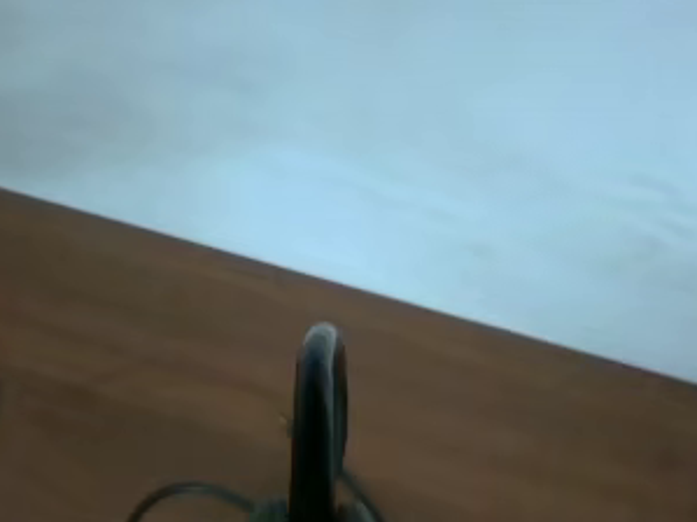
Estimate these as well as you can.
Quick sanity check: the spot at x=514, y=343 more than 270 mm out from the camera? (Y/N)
Y
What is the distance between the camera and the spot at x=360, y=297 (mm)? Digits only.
630
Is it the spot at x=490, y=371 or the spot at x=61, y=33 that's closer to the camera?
spot at x=61, y=33
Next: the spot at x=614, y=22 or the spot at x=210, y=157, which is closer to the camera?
spot at x=614, y=22
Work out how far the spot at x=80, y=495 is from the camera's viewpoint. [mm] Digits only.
520
